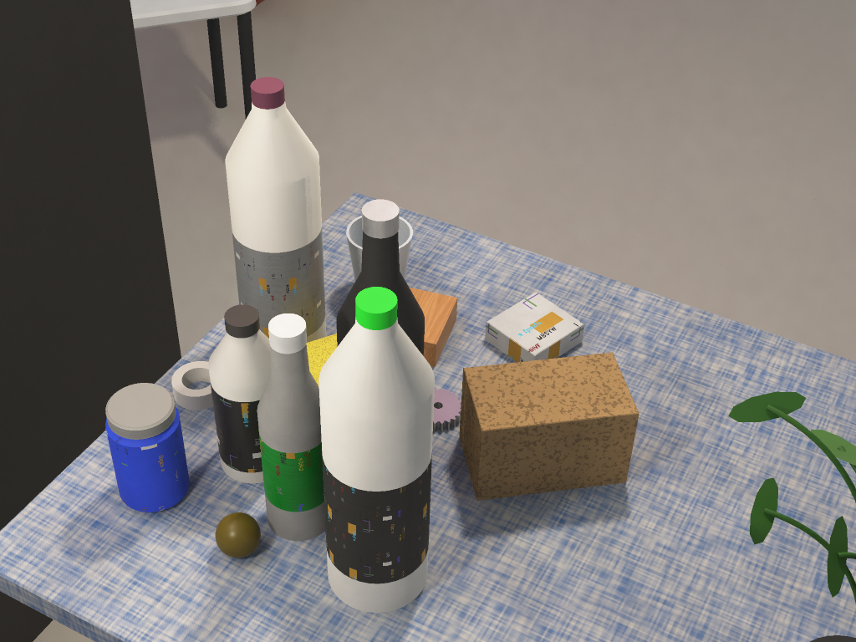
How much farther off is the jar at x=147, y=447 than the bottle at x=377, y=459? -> Estimated 142 millimeters.
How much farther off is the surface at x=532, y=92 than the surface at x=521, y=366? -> Estimated 1918 millimeters.
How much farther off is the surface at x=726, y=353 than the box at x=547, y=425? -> Estimated 216 millimeters.
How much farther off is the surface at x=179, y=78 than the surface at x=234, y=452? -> Estimated 1945 millimeters.
